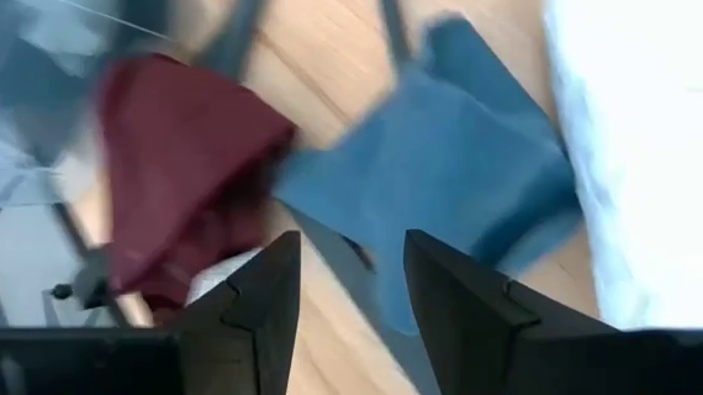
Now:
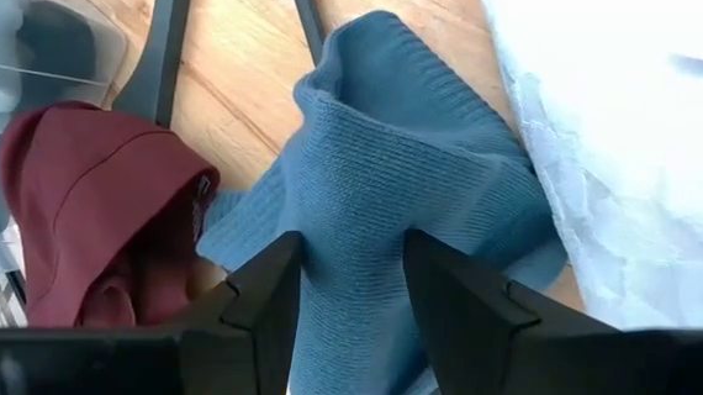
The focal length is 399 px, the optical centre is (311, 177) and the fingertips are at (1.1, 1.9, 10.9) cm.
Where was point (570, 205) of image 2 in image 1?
[596, 180]
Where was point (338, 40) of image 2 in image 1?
[431, 35]
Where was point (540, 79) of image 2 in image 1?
[587, 85]
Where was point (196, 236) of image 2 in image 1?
[266, 184]
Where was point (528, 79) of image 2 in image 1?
[578, 84]
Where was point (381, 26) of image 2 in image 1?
[460, 27]
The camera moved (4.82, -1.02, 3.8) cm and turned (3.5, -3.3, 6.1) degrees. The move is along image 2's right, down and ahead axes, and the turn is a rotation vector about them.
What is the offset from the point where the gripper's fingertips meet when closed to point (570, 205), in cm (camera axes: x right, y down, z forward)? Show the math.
In image 1: (596, 180)
Lens distortion: small
With the camera's turn undone = (596, 180) rotated by (-3.5, 3.3, -6.1) degrees = (632, 172)
Parallax in x = 632 - 570 = 62 px
Pixels from centre = 632 - 311 = 321 px
Depth = (focal length · move right - pixels from centre · move ahead) / parallax = (399 · 4.82 - 321 · 3.8) / 62 = (1923.18 - 1219.8) / 62 = 703.38 / 62 = 11.3 cm
Right of the camera = (x - centre x) · depth / focal length = (570 - 311) · 11.3 / 399 = 7.3 cm
Down from the camera = (y - centre y) · depth / focal length = (205 - 177) · 11.3 / 399 = 0.8 cm
Offset = (right, down, depth) - fingertips = (7.3, 0.8, 11.3) - (1.1, 1.9, 10.9) = (6.2, -1.1, 0.4) cm
If I closed now, would that point be between the fingertips? no
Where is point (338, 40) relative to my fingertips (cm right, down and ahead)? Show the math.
In image 1: (431, 35)
Lens distortion: small
With the camera's turn undone = (431, 35) rotated by (-3.5, 3.3, -6.1) degrees = (439, 47)
Parallax in x = 439 - 338 = 101 px
Pixels from centre = 439 - 311 = 128 px
Depth = (focal length · move right - pixels from centre · move ahead) / parallax = (399 · 4.82 - 128 · 3.8) / 101 = (1923.18 - 486.4) / 101 = 1436.78 / 101 = 14.2 cm
Right of the camera = (x - centre x) · depth / focal length = (338 - 311) · 14.2 / 399 = 1.0 cm
Down from the camera = (y - centre y) · depth / focal length = (40 - 177) · 14.2 / 399 = -4.9 cm
Offset = (right, down, depth) - fingertips = (1.0, -4.9, 14.2) - (1.1, 1.9, 10.9) = (-0.1, -6.8, 3.3) cm
If I closed now, would that point be between the fingertips? no
